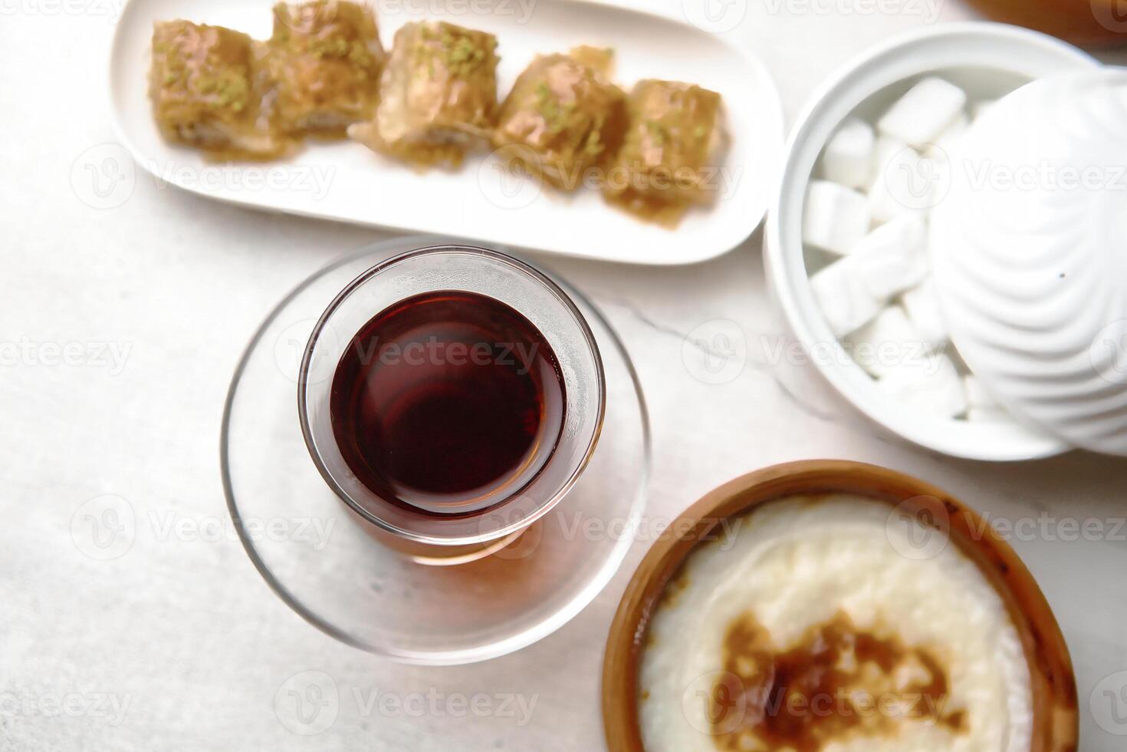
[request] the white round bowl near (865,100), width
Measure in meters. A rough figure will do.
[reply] roughly 0.10m
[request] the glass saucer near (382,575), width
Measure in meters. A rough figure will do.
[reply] roughly 0.10m
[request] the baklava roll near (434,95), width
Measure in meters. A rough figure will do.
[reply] roughly 0.03m
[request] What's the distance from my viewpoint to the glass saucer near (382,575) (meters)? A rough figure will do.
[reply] roughly 0.27m
